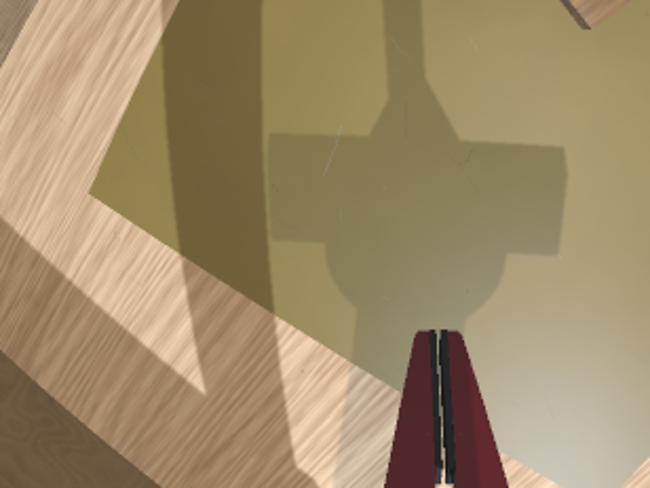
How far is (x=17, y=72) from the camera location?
44.4cm

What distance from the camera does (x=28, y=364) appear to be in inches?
20.05

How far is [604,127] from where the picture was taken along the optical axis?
0.373 metres

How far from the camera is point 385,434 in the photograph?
1.505 ft

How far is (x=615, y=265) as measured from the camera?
0.393m

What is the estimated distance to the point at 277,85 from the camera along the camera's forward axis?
408 mm
